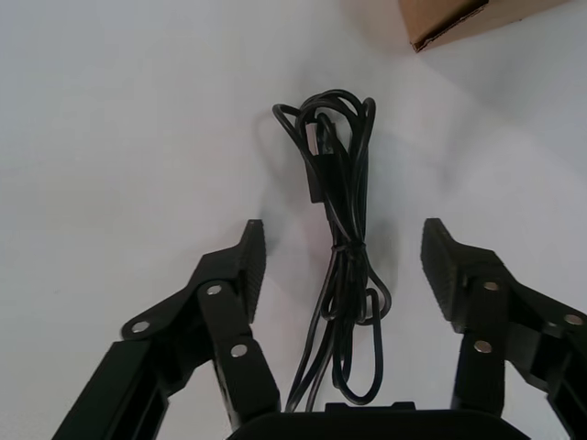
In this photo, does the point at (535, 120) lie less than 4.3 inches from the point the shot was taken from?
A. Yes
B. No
B

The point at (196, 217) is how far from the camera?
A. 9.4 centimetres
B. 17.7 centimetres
B

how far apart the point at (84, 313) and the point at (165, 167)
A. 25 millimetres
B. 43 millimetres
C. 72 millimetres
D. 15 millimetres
C

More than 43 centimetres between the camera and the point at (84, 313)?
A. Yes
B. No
B

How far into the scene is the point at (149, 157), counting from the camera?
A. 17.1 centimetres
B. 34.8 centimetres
A

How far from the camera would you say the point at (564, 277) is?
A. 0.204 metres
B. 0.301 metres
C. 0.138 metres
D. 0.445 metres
A

